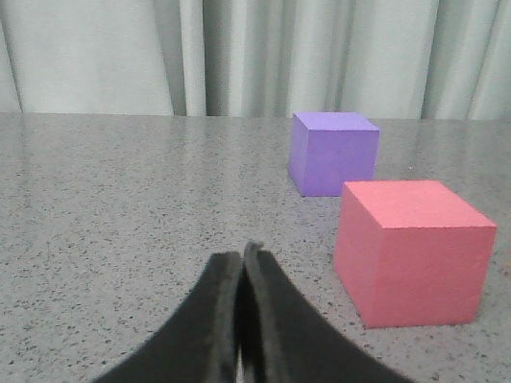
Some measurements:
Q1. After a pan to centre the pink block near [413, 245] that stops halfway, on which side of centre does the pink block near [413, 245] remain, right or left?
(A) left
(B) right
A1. (B) right

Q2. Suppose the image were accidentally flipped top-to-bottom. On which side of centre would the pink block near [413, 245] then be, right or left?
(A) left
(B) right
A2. (B) right

